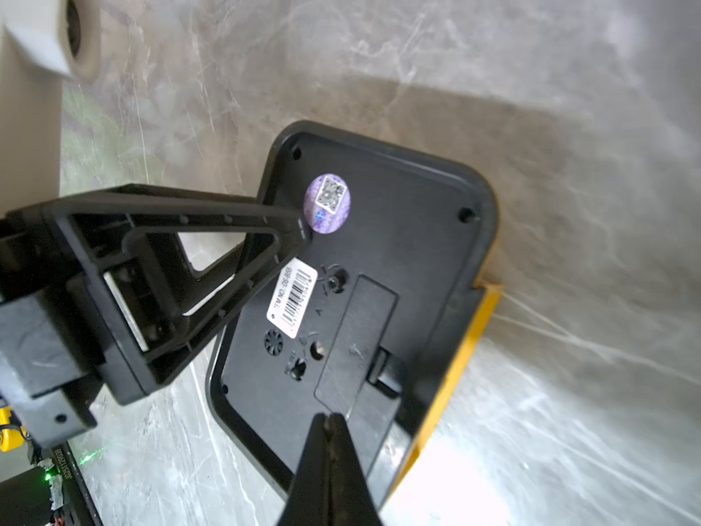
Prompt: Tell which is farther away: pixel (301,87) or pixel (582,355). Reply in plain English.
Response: The more distant is pixel (301,87).

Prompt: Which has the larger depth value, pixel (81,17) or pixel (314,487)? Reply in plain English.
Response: Probably pixel (81,17).

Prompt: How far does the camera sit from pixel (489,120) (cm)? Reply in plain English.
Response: 13.0 centimeters.

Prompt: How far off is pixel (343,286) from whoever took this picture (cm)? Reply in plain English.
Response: The depth is 11.4 centimeters.

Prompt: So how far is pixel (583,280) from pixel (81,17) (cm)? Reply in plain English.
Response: It's about 21.2 centimeters.

